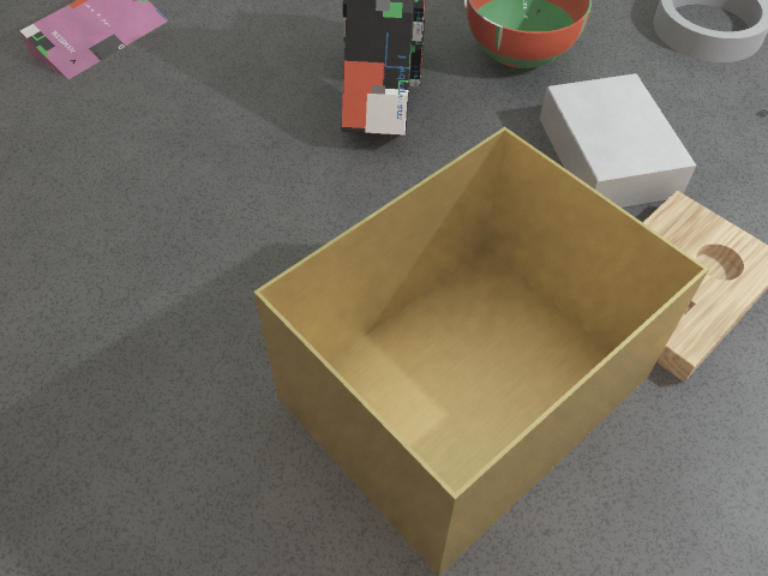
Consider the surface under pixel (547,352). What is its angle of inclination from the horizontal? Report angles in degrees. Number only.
0
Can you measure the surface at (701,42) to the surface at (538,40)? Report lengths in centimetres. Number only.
15.7
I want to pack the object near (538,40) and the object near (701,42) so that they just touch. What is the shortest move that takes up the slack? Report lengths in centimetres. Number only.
8.0
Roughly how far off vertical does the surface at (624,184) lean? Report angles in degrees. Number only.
0
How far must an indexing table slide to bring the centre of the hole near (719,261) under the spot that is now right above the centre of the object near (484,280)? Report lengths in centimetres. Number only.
19.0
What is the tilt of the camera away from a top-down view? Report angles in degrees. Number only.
36
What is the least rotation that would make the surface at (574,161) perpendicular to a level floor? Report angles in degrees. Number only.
0
